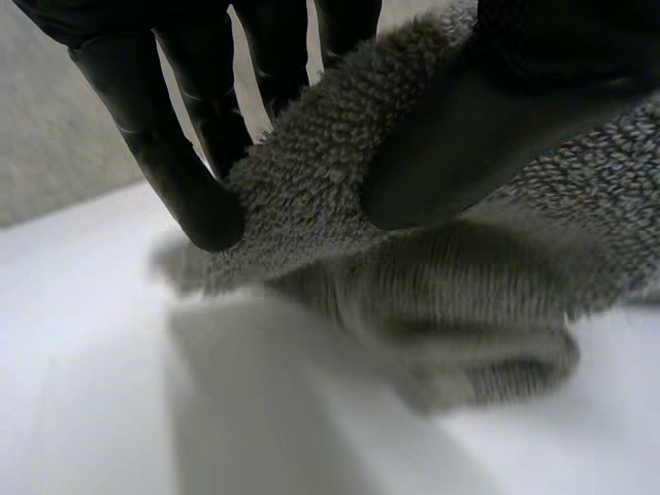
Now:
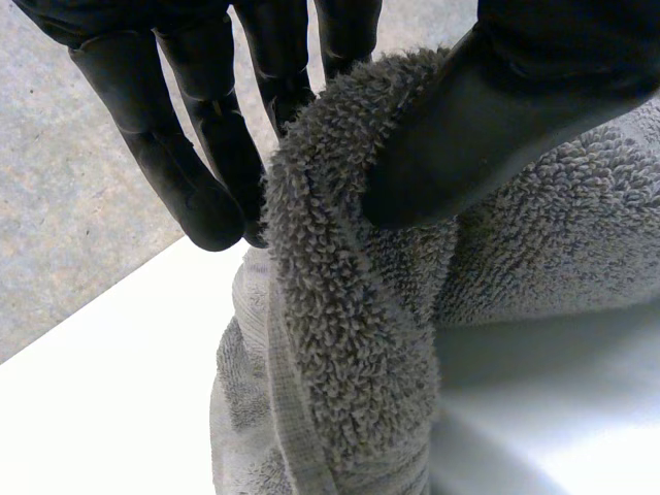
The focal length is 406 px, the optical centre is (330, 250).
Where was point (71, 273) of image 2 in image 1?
[39, 170]
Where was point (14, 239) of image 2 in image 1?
out of view
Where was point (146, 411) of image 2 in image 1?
[78, 402]
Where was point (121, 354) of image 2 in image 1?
[70, 298]
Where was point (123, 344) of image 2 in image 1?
[76, 286]
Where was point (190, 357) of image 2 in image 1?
[160, 335]
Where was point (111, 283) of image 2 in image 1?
[88, 196]
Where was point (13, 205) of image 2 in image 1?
out of view
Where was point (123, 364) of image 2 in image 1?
[68, 315]
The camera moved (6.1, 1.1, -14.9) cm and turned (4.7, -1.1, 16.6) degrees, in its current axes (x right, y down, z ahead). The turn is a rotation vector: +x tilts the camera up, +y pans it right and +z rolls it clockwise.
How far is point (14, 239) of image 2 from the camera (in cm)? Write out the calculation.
Same point in image 1: out of view, so can't triangulate
Depth ≈ 63.3 cm
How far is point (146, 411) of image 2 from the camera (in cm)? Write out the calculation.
Same point in image 1: (78, 402)
Lens distortion: small
Without the rotation = (78, 402) rotated by (-4.7, 1.1, -16.6) degrees = (138, 507)
Disparity in y = 507 - 411 = 96 px
Pixels from centre = 507 - 250 = 257 px
Depth = (focal length · move down - pixels from centre · move ahead) / disparity = (406 · 1.1 - 257 · (-14.9)) / 96 = (446.6 - (-3829.3)) / 96 = 4275.9 / 96 = 44.5 cm
